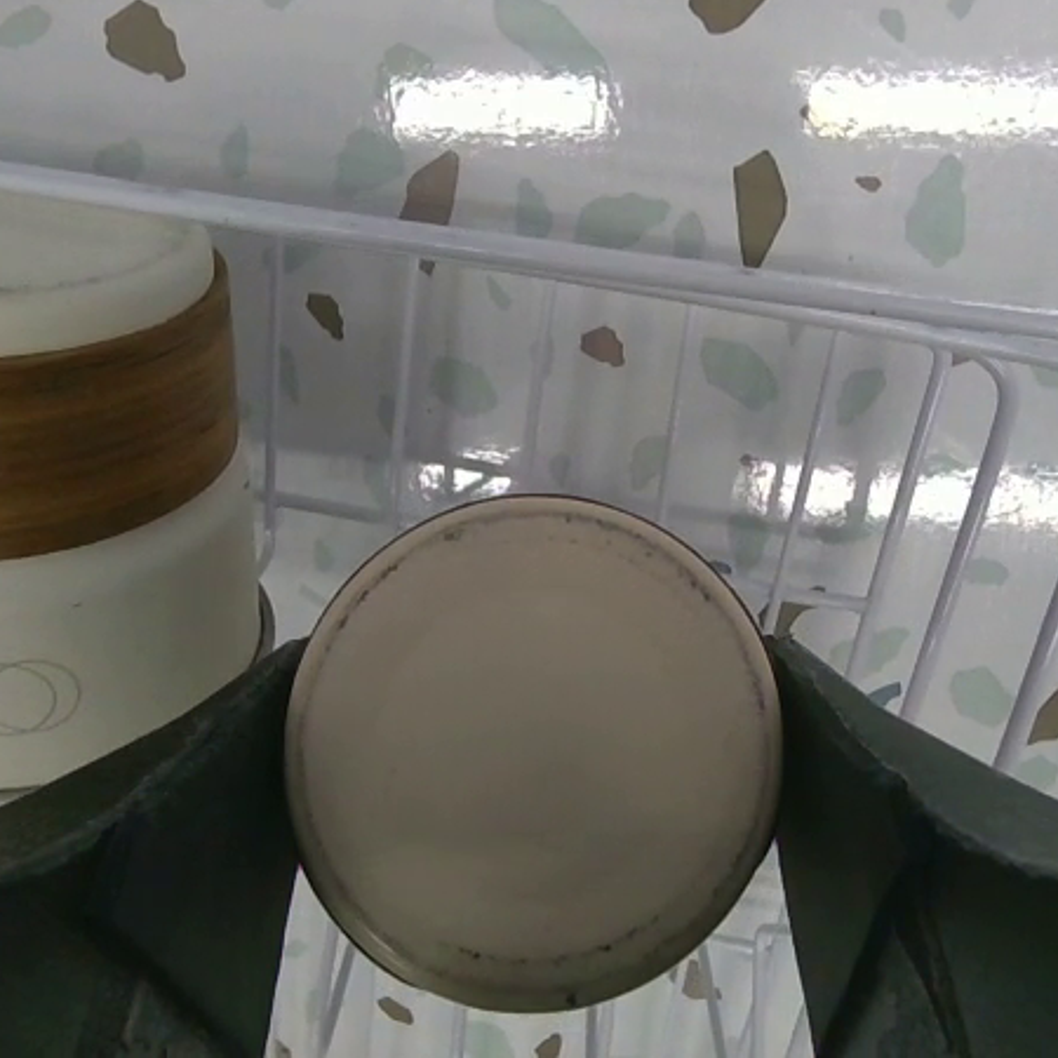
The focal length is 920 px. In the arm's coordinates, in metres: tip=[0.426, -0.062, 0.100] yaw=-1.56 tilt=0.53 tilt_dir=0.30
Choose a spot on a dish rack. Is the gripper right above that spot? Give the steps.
Dish rack: at (1000, 342)
Where the gripper would land: (549, 652)
Error right in the picture ≈ 0.084 m
Error up in the picture ≈ 0.040 m
Picture right, in the arm's axes = (cos(yaw), sin(yaw)) = (cos(-1.56), sin(-1.56)) = (0.011, -1.000)
Picture up, in the arm's axes = (-sin(yaw), cos(yaw)) = (1.000, 0.011)
Move = error right * picture right + error up * picture up = 0.084 * (0.011, -1.000) + 0.040 * (1.000, 0.011) = (0.041, -0.084) m
Goal = tip + move = (0.426, -0.062) + (0.041, -0.084) = (0.467, -0.146) m
Length of the move = sqrt(0.041^2 + (-0.084)^2) = 0.093 m
Lined up (within 0.02 m)? 0.093 >= 0.02, so no
